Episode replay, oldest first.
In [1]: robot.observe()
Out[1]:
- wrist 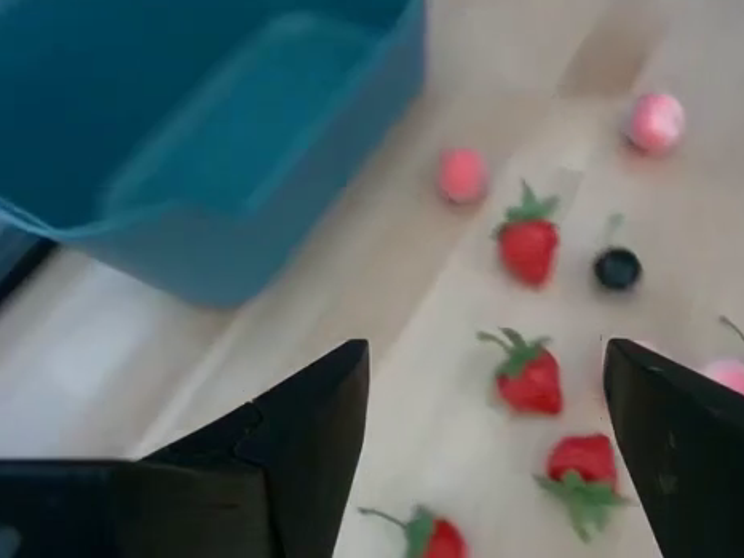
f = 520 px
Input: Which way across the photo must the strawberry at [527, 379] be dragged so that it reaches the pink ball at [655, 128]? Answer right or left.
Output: right
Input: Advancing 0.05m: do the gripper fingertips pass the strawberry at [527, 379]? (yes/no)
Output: No
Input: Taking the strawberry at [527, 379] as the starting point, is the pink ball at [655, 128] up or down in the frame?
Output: up
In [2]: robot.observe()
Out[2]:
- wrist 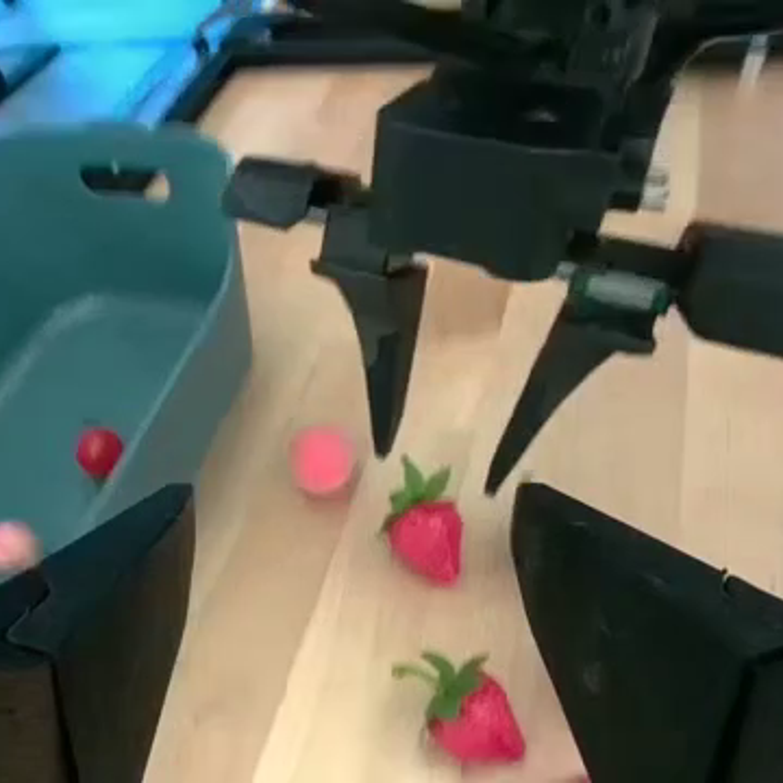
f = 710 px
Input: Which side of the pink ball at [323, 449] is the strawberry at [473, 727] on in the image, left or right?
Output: right
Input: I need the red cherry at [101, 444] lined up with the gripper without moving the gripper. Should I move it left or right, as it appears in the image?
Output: right
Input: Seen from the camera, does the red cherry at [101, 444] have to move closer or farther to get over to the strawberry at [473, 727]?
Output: closer
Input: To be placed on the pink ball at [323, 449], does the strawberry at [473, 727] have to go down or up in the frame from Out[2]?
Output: up
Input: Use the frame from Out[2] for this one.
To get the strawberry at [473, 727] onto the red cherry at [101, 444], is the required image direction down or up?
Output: up
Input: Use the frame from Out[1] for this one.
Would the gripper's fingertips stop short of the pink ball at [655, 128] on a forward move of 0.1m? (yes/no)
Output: Yes
